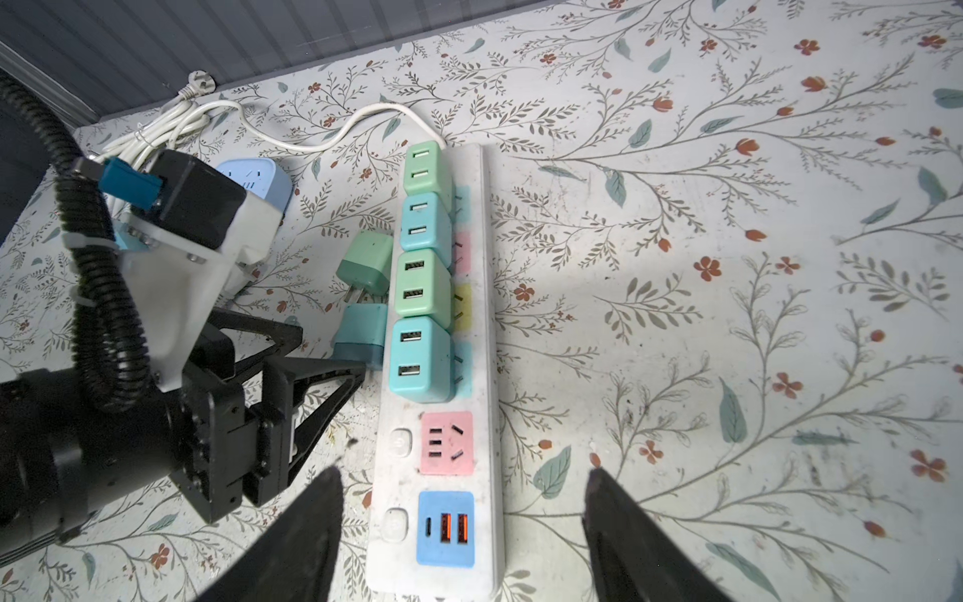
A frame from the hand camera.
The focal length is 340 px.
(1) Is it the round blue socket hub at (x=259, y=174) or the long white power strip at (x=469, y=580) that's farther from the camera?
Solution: My answer is the round blue socket hub.
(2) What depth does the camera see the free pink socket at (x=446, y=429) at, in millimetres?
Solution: The depth is 212 millimetres.
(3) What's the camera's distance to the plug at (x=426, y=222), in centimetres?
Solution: Approximately 22 centimetres.
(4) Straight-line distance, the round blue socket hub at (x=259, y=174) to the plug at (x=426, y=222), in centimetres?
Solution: I'd say 25 centimetres.
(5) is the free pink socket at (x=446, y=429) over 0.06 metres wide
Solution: no
